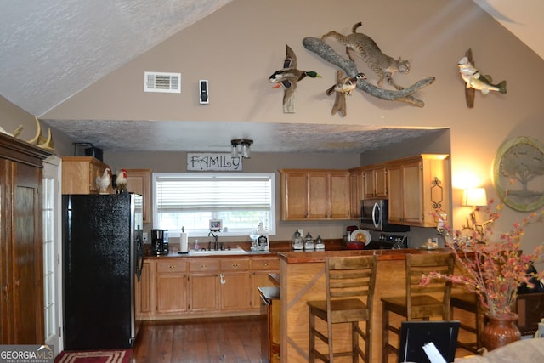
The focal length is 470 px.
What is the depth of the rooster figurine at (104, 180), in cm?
517.6
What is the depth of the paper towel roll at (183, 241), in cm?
660.9
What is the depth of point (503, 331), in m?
1.941
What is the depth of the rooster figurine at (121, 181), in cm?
550.8
